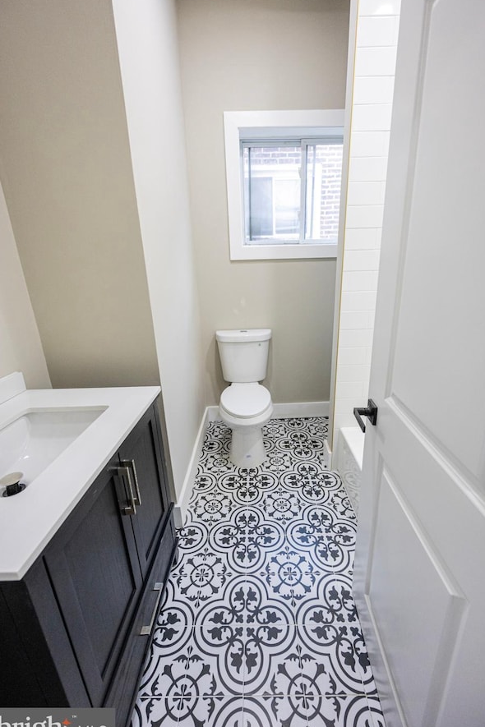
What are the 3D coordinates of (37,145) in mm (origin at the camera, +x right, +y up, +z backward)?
(-690, 736, -1065)

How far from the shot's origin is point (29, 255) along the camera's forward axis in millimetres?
1194

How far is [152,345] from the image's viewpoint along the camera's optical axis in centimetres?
130

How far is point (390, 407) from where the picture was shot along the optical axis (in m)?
0.82

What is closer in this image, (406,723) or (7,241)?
(406,723)

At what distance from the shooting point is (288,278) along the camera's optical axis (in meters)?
2.23

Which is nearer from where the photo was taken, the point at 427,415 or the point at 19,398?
the point at 427,415

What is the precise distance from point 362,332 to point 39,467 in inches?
59.8

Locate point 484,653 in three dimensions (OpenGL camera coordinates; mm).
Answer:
(400, -478, -524)

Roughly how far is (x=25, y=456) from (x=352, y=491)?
1515 mm

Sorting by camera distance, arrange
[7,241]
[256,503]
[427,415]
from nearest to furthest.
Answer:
[427,415], [7,241], [256,503]

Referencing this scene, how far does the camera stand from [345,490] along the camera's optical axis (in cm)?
184

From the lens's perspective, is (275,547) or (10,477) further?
(275,547)

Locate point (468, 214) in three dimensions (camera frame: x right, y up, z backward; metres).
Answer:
(0.38, 0.25, -0.51)

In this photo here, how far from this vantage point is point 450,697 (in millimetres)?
622

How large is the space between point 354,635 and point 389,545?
1.91 feet

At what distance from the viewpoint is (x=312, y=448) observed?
223cm

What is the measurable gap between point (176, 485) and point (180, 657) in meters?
0.62

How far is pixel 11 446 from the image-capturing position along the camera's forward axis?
104 centimetres

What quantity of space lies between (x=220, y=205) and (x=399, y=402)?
72.0 inches

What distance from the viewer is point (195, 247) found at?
7.15ft

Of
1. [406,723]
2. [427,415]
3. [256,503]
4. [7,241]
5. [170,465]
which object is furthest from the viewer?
[256,503]

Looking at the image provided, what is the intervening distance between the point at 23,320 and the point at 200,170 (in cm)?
147
